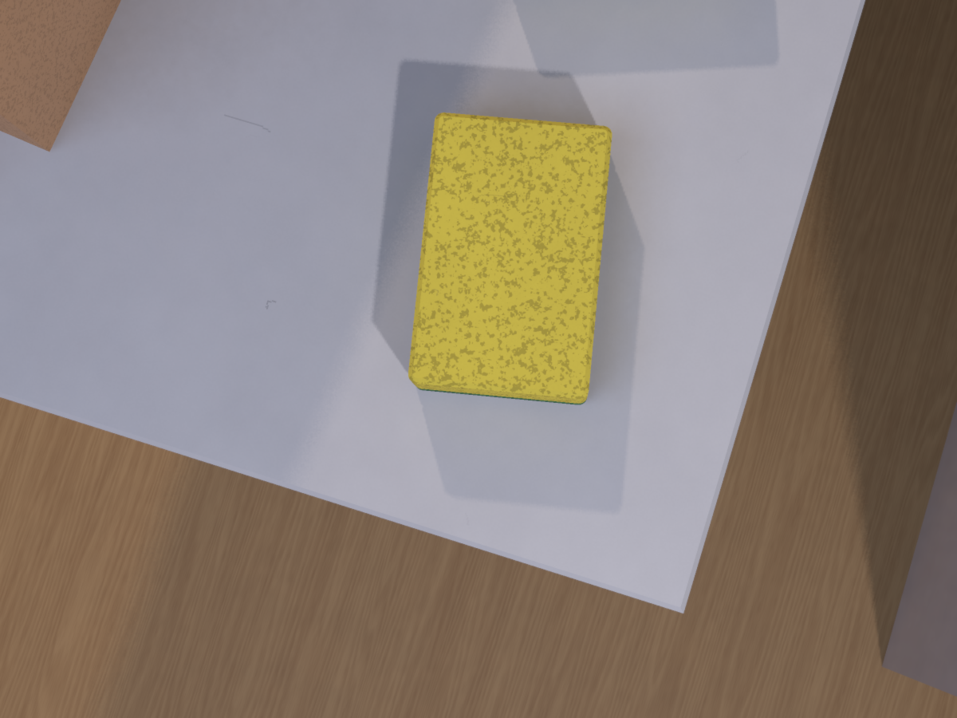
1. The sponge at column 510, row 258 — depth? [mm] Answer in a sentence.
Its depth is about 604 mm.
2. distance from camera to pixel column 560, row 282? [mm] Answer in a sentence.
It's about 602 mm away.
3. Pixel column 678, row 711 or pixel column 80, row 10: which one is nearer the camera? Tell me briefly.
Looks like pixel column 80, row 10.
4. Less than 1000 mm between the lens and pixel column 741, row 375? (Y/N)
Y.
5. Out of pixel column 478, row 289 and pixel column 544, row 656, which is closer in? Answer in a sentence.
Pixel column 478, row 289 is nearer the lens.
6. Can you tell how far pixel column 51, row 710 is from the camera? [mm] Tell me briefly.
Close to 1430 mm.
7. If I drew a straight line from pixel column 560, row 282 to the sponge at column 510, row 258, how long would it be? [mm] Tell me briefly.
Looks like 22 mm.
